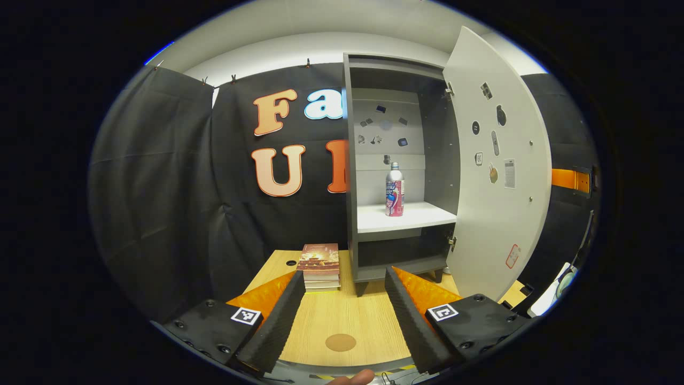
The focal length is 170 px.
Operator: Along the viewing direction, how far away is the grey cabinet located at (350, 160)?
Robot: 41.6 cm
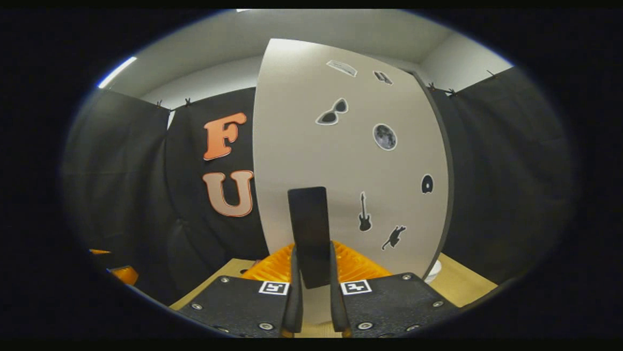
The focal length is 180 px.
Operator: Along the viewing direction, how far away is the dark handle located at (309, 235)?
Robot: 12.5 cm
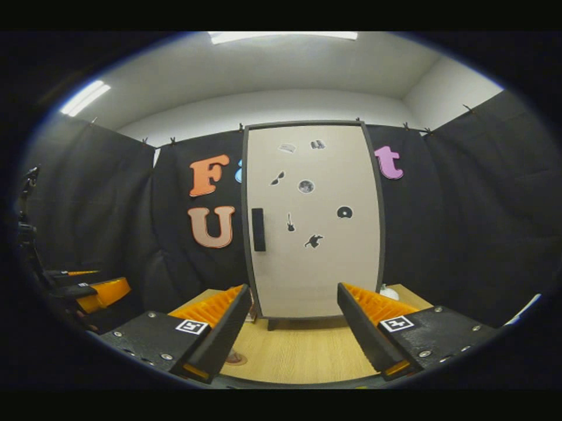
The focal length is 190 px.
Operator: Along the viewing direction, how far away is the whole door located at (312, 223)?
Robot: 43.0 cm
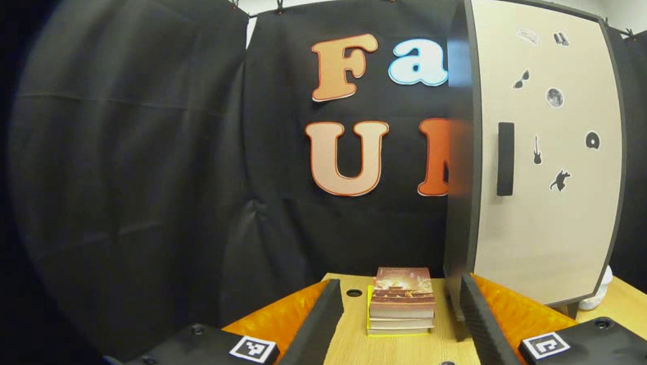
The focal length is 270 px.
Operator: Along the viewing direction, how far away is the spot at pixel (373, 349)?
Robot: 53.1 cm
